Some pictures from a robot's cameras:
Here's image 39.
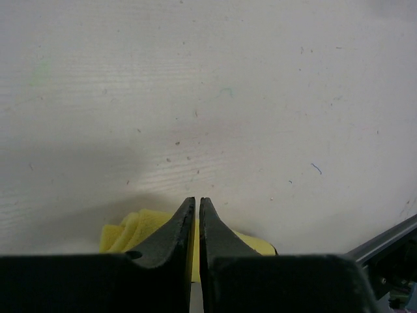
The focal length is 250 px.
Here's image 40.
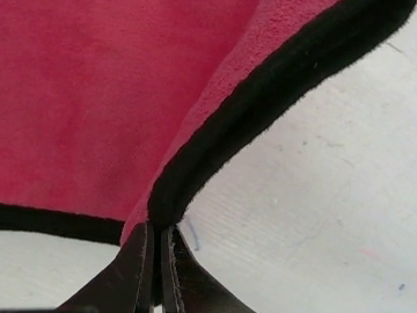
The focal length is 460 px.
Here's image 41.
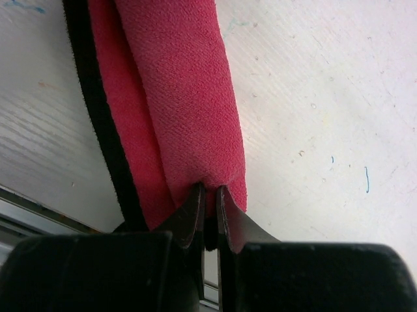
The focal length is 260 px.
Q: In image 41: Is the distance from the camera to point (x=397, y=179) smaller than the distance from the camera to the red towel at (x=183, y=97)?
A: No.
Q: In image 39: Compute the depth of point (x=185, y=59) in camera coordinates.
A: 0.205 meters.
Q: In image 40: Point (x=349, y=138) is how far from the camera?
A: 0.257 meters.
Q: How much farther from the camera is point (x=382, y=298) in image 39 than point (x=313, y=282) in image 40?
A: 0.134 meters.
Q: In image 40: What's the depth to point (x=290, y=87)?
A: 0.155 meters.
